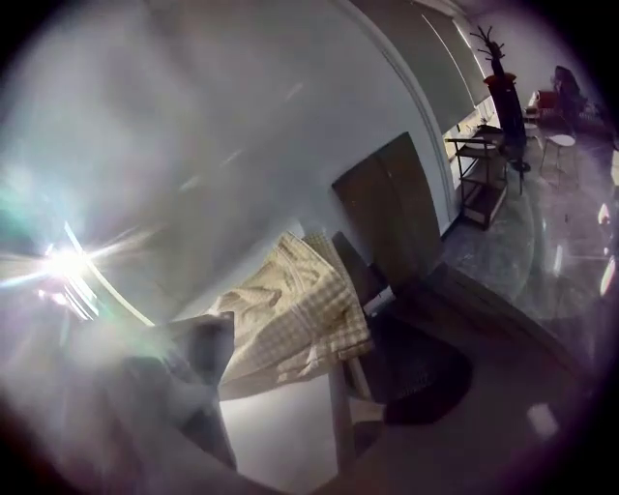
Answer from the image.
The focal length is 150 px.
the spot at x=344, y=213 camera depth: 0.690 m
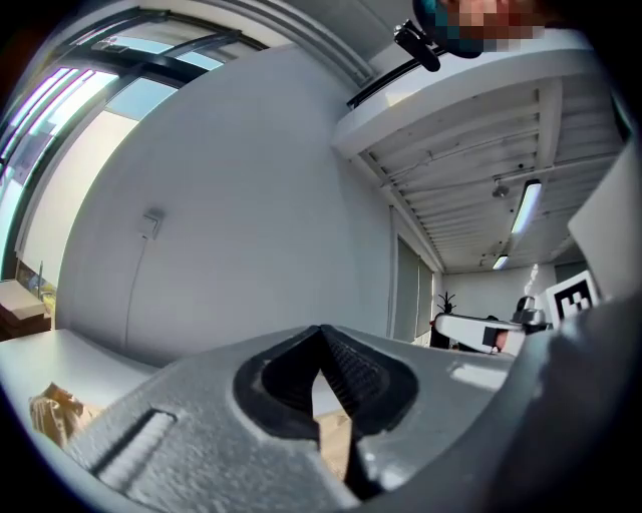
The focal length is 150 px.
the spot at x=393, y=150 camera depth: 1.290 m
